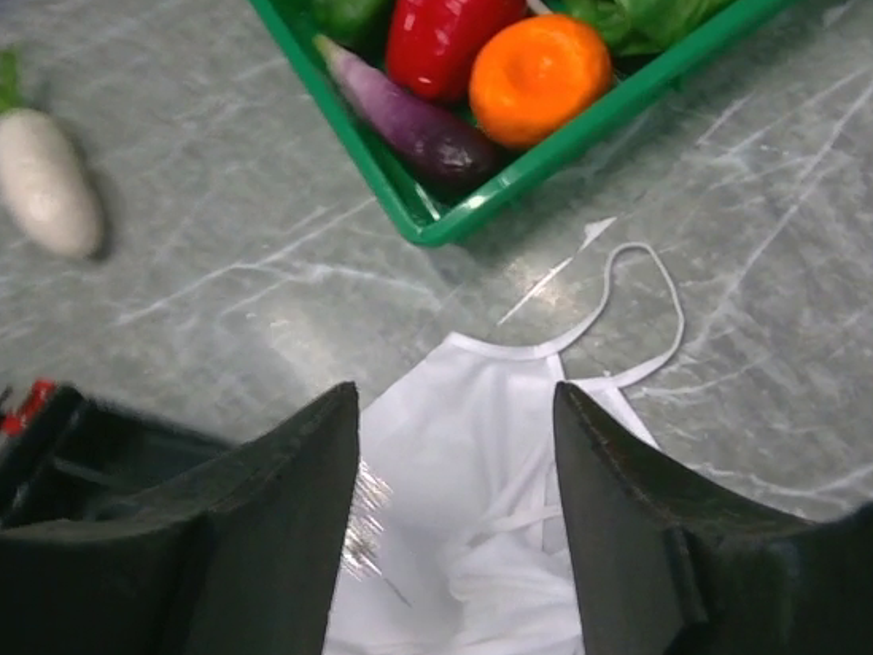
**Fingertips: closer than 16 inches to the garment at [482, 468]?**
Yes.

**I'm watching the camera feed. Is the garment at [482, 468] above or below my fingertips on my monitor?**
Below.

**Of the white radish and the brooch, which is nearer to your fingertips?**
The brooch.

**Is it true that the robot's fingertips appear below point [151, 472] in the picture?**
No.

